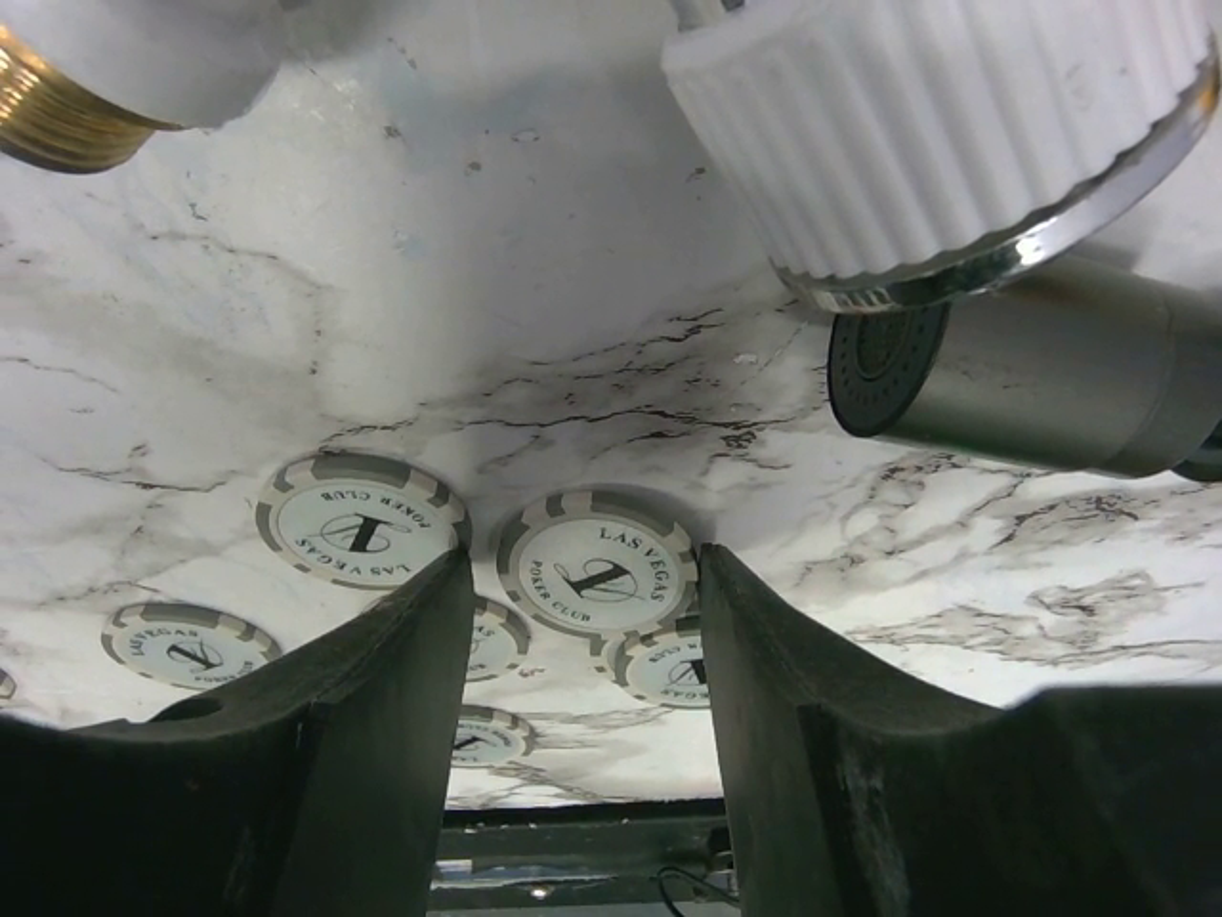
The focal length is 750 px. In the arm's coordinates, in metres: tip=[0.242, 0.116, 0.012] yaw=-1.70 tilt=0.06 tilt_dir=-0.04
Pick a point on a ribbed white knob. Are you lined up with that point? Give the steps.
Ribbed white knob: at (884, 132)
Where the gripper would land: (585, 561)
Offset right in the image: about 0.025 m
Offset up in the image: about 0.099 m
Image right, in the arm's axes = (cos(yaw), sin(yaw)) = (cos(-1.70), sin(-1.70)) = (-0.129, -0.992)
Image up, in the arm's axes = (-sin(yaw), cos(yaw)) = (0.992, -0.129)
Move = offset right * image right + offset up * image up = 0.025 * (-0.129, -0.992) + 0.099 * (0.992, -0.129) = (0.095, -0.038) m
Goal = tip + move = (0.242, 0.116) + (0.095, -0.038) = (0.337, 0.078) m
Length of the move = sqrt(0.095^2 + (-0.038)^2) = 0.102 m
Lined up (within 0.02 m)? 0.102 >= 0.02, so no
